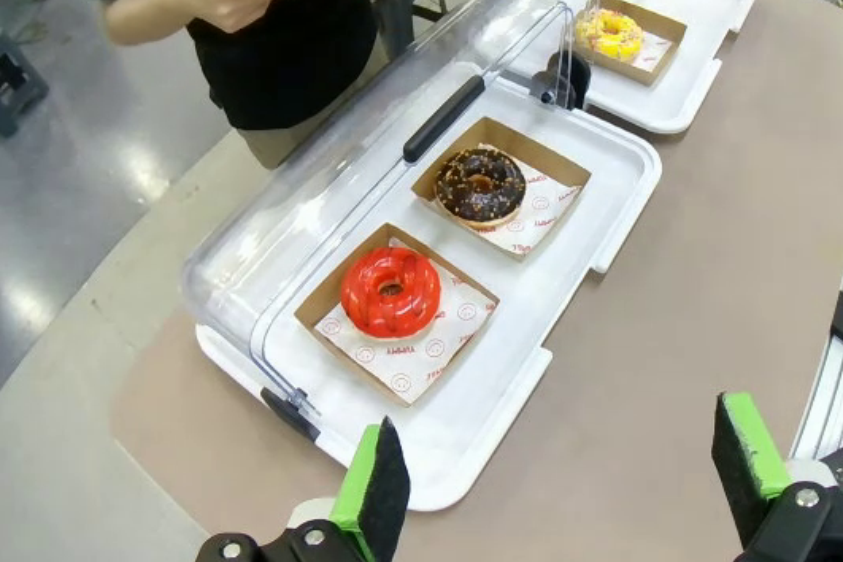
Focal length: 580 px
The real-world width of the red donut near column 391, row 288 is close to 89 mm.
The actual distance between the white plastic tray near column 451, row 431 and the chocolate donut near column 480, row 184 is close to 247 mm.
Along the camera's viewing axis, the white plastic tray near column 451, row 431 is 476 mm out.
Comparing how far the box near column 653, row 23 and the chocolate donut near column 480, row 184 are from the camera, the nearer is the chocolate donut.
